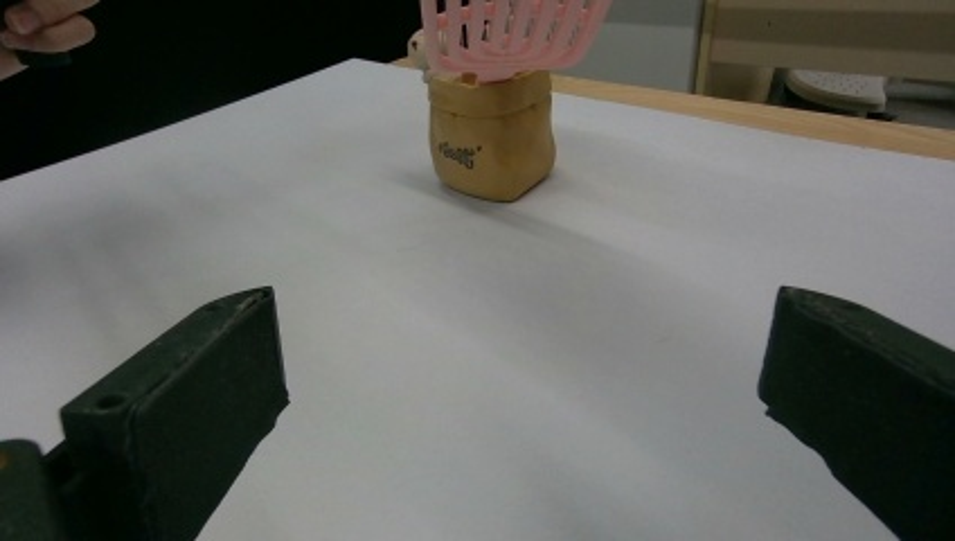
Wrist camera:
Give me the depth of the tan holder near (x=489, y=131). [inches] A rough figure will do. Around 11 in
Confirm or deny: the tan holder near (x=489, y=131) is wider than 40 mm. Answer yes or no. Yes
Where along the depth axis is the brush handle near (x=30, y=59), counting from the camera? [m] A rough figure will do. Around 0.28 m
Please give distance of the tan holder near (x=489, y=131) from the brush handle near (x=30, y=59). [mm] Around 265 mm
